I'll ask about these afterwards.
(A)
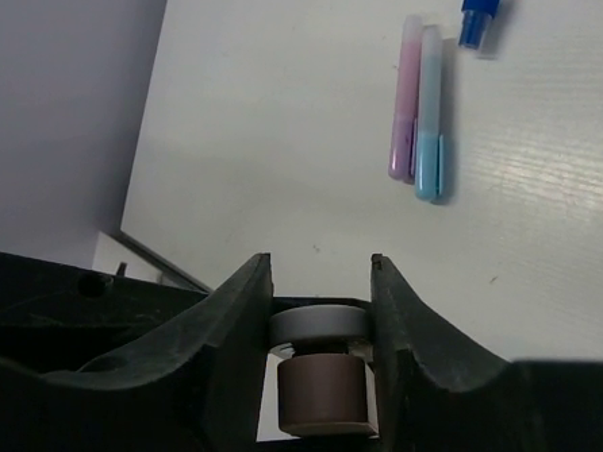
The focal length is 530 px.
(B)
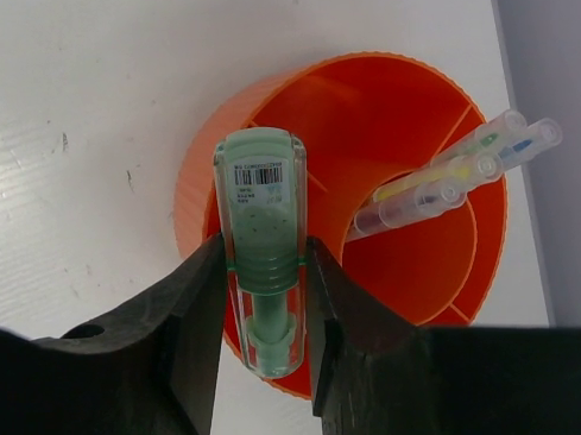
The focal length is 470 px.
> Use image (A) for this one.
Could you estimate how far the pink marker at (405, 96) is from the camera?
approximately 363 mm
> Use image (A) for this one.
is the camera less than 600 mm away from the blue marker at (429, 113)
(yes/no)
yes
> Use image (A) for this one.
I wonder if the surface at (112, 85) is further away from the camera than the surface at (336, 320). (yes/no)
yes
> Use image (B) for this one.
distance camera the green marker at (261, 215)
approximately 135 mm
